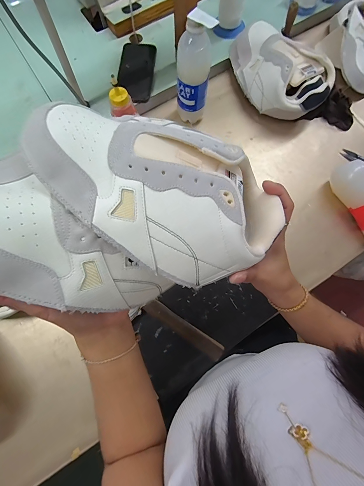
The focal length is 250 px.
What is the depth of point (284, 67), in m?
0.499
